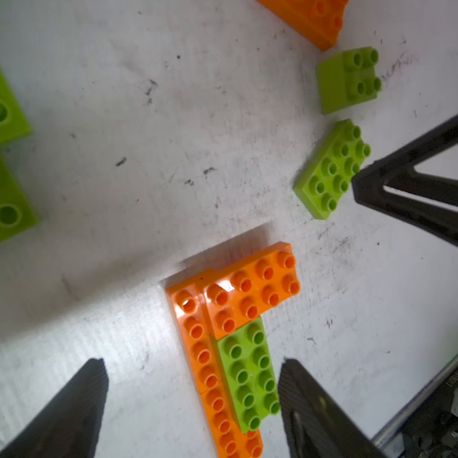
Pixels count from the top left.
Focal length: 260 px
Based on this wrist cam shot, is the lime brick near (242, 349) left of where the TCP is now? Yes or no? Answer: No
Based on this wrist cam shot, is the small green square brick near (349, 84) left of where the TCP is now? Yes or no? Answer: No
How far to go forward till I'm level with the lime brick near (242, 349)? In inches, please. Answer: Around 1.5 in forward.
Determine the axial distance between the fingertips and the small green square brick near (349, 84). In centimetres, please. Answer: 12.2 cm or so.
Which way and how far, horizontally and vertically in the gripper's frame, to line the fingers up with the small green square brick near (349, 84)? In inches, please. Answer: It's 3.9 in right and 3.5 in up.
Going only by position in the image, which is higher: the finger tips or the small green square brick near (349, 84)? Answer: The small green square brick near (349, 84) is higher in the image.
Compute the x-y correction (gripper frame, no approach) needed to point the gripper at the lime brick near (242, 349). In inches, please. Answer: Shift 1.1 in right and 1.4 in down.
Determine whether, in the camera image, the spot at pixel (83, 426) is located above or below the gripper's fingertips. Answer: The spot at pixel (83, 426) appears below the gripper's fingertips in the camera image.
